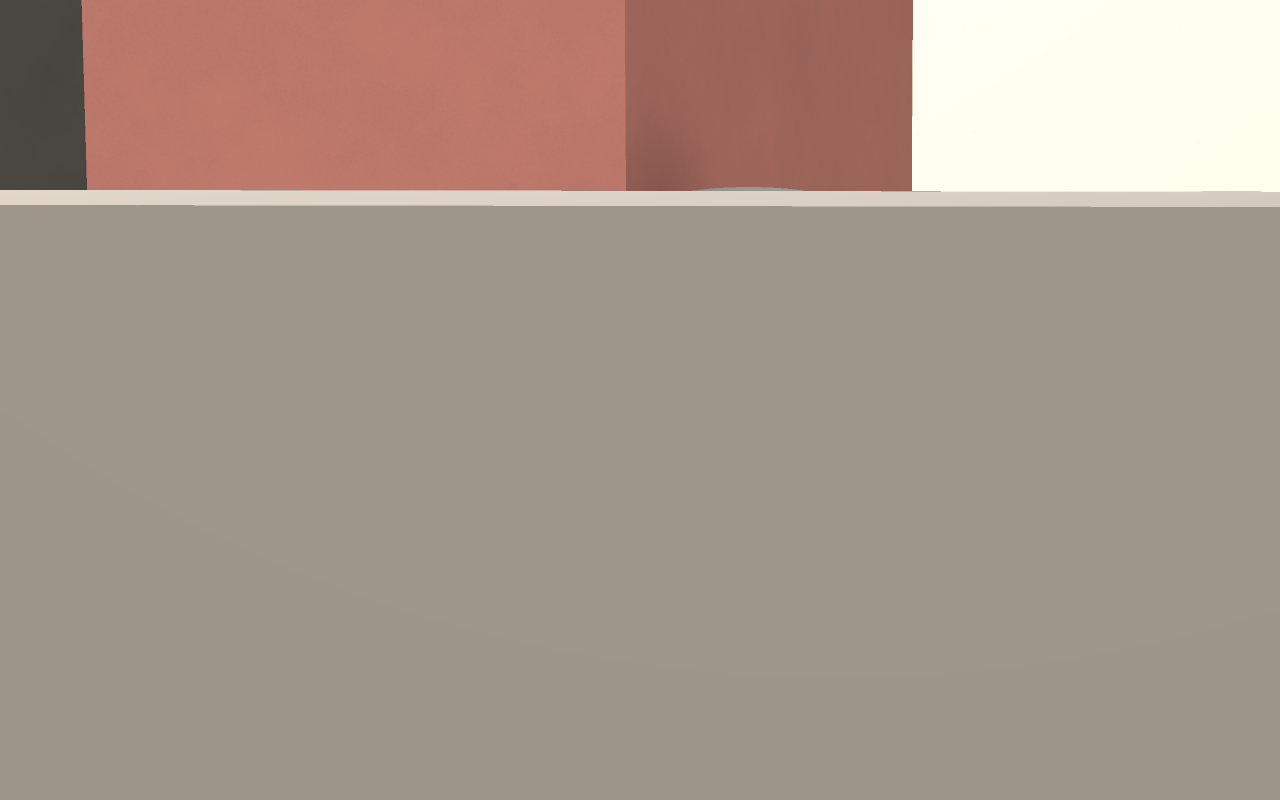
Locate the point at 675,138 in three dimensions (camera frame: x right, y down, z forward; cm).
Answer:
(1.2, -8.9, 173.3)

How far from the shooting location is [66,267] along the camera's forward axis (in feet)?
3.964

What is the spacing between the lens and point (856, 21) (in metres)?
1.900

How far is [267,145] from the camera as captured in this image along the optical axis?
173.8cm

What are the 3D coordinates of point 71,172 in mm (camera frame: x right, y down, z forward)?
(-512, -205, 4609)

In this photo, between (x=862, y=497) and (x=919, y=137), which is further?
(x=919, y=137)

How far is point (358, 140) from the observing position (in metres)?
1.725

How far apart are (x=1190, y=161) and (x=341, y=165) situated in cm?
352.0

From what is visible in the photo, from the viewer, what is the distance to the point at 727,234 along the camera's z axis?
120.1cm

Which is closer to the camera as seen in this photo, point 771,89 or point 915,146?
point 771,89

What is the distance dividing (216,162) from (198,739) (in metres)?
0.541

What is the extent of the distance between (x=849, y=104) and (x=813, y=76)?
0.043 meters

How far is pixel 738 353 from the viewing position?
1.207m

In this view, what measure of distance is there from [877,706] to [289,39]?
22.32 inches

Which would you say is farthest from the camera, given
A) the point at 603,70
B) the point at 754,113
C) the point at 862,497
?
the point at 754,113

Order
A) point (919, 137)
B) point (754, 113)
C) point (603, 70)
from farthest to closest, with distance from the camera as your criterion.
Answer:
point (919, 137), point (754, 113), point (603, 70)

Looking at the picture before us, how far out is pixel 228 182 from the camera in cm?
174.7

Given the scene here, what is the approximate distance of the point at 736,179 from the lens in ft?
5.879

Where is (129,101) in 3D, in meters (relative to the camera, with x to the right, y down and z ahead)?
(-0.175, -0.102, 1.754)

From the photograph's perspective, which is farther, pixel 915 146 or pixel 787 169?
pixel 915 146

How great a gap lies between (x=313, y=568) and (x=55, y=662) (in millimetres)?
67

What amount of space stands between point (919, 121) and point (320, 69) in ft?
11.347

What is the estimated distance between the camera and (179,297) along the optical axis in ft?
3.966
